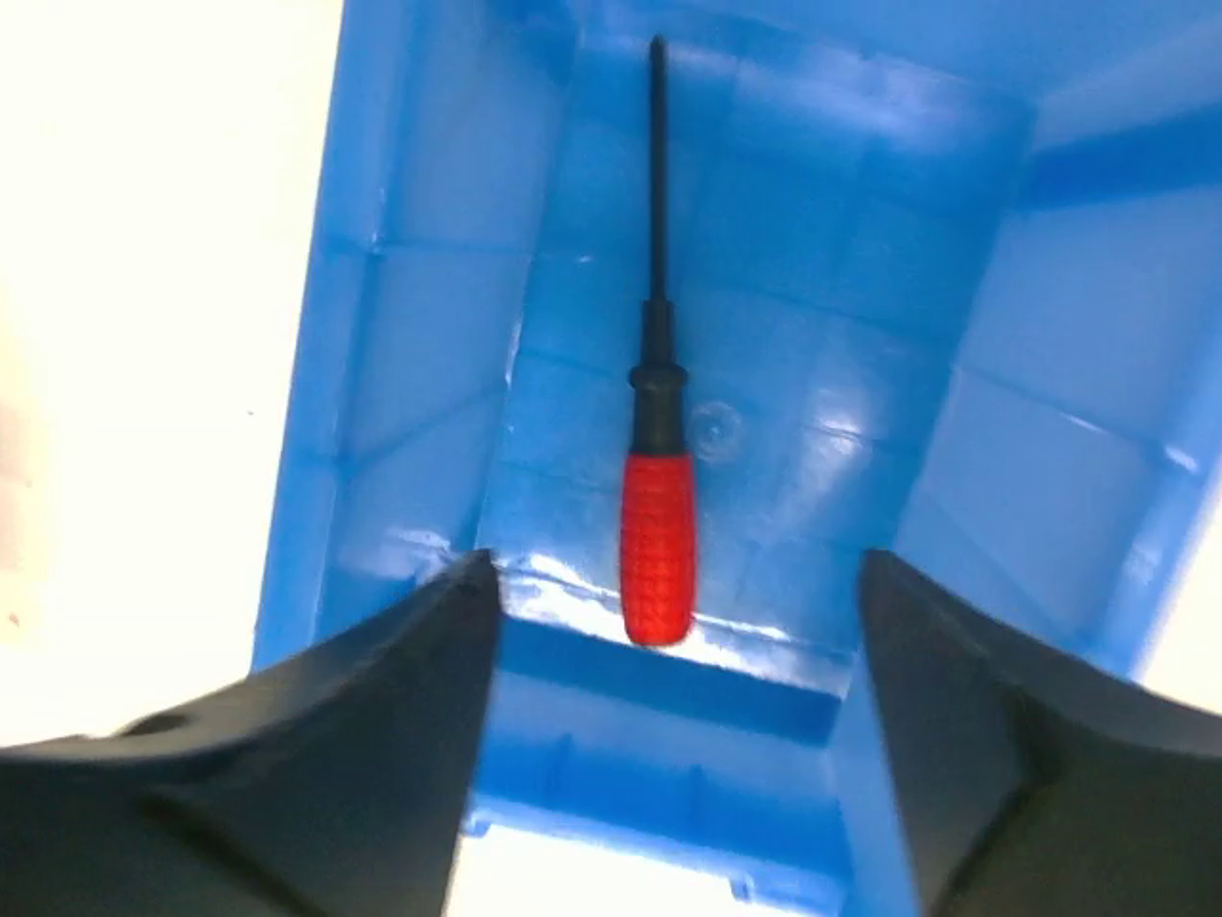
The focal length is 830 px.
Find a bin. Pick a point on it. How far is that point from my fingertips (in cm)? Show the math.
Where the fingertips would meet: at (683, 565), depth ~ 14.9 cm
Bin: at (1001, 195), depth ~ 23.3 cm
Forward = object depth - fingertip depth = 23.3 - 14.9 = 8.4 cm
Right of the fingertips ~ 9.0 cm
Down from the fingertips ~ -9.5 cm
Total distance = sqrt(forward**2 + right**2 + down**2) = sqrt(8.4**2 + 9.0**2 + (-9.5)**2) = 15.6 cm
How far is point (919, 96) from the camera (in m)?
0.229
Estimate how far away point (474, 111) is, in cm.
15.9
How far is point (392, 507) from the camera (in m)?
0.169
